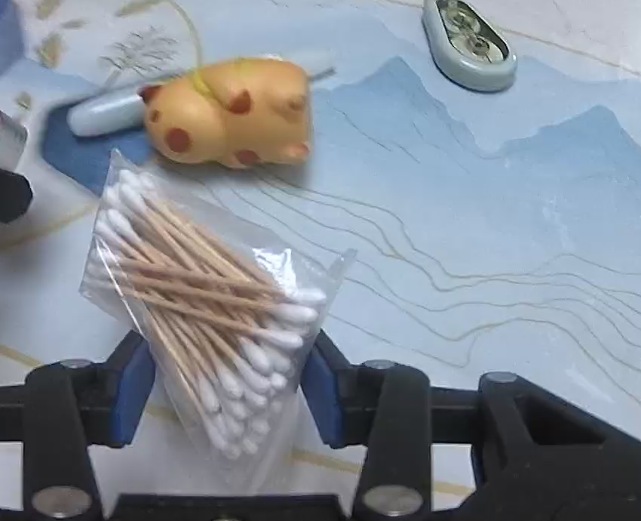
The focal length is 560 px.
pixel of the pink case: Not found.
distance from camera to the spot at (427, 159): 274 millimetres.
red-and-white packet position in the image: Not in frame.
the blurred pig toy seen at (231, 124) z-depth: 227 millimetres.
